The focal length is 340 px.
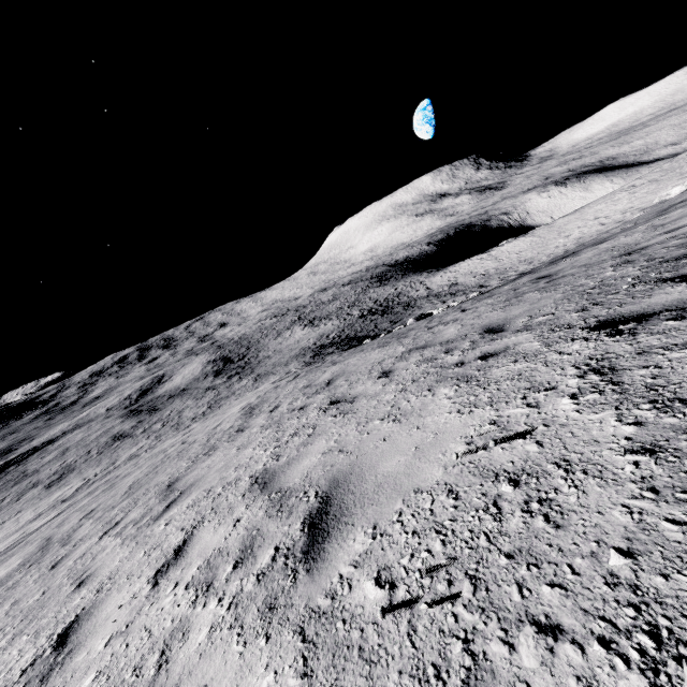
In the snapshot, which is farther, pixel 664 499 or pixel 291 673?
pixel 291 673

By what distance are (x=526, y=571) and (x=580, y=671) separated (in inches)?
14.4

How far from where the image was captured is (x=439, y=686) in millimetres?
1128

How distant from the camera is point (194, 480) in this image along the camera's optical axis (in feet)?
20.5

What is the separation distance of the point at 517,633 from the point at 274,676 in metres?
1.07

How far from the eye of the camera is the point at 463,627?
1266 mm

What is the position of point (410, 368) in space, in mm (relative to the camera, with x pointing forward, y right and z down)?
(5723, 1118, 420)

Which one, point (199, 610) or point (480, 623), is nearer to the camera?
point (480, 623)

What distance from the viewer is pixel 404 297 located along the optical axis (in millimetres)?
54625

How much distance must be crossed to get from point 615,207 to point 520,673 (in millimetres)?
47421

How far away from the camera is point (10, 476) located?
4600 cm

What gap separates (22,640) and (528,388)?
5.77 meters

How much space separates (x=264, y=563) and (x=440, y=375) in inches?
118

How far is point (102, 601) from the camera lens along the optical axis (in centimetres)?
344

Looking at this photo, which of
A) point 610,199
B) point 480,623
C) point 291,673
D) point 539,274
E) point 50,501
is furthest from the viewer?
point 610,199

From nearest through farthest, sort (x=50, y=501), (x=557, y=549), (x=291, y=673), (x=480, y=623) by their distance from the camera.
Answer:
1. (x=480, y=623)
2. (x=557, y=549)
3. (x=291, y=673)
4. (x=50, y=501)

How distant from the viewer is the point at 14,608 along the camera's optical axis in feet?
16.6

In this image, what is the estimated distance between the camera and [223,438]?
9102mm

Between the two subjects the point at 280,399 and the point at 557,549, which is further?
the point at 280,399

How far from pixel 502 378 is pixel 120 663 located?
366 centimetres

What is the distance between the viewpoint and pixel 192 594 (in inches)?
103

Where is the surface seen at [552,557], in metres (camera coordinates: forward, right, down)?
(1.33, 0.81, 0.83)

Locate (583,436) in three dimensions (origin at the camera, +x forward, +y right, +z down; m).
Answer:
(1.90, 1.32, 0.51)
